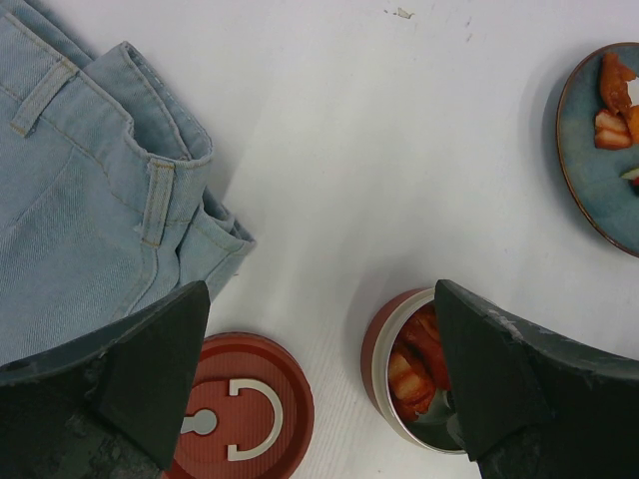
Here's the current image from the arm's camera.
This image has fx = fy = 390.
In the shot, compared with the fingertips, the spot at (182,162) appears higher.
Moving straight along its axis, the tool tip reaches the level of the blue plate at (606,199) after 17.9 centimeters.
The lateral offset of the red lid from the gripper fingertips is 5.2 centimeters left.
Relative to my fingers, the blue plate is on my right.
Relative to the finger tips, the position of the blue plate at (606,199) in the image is higher.
